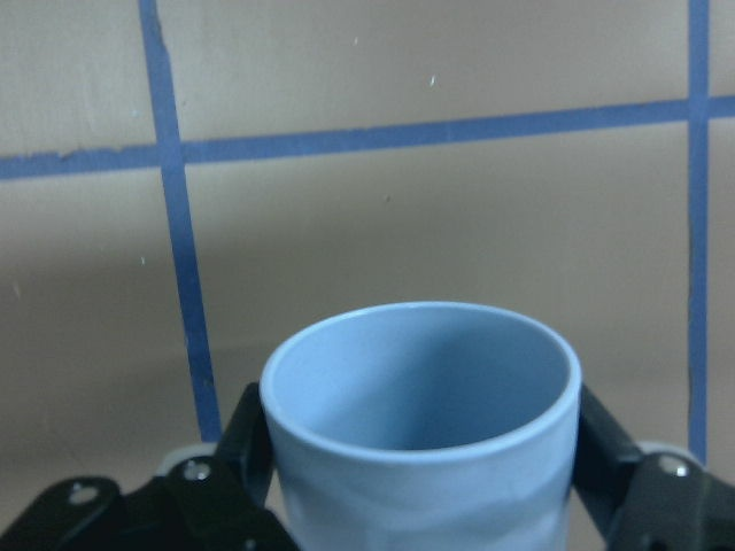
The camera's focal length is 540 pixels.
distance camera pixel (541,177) 24.5 cm
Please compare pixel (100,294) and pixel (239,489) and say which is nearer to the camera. pixel (239,489)
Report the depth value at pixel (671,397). 26.5 cm
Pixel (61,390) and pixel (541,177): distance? 23.8 cm
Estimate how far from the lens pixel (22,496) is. 24.6 cm
